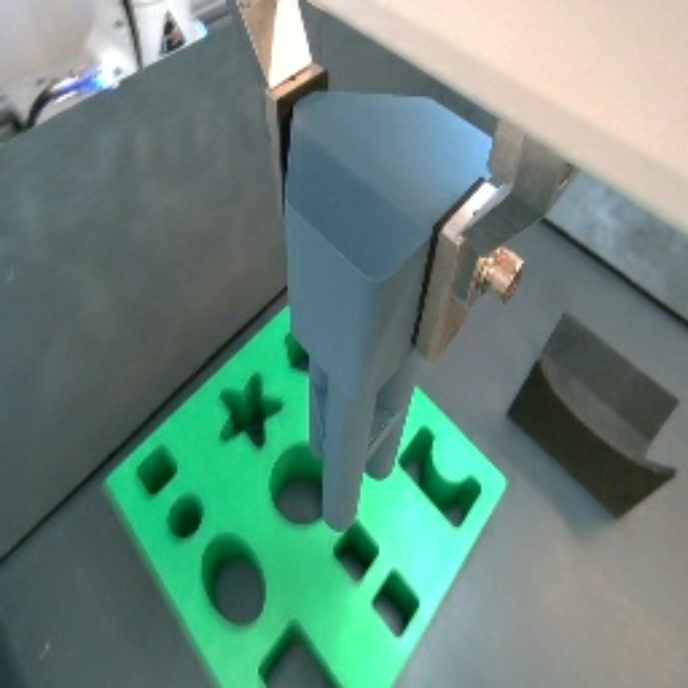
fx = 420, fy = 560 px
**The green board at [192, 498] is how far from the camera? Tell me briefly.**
I'd estimate 12.8 inches.

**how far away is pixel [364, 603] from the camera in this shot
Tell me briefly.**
The camera is 11.5 inches from pixel [364, 603].

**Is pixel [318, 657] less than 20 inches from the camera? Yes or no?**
yes

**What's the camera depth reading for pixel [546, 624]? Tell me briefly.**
Roughly 13.3 inches from the viewpoint.

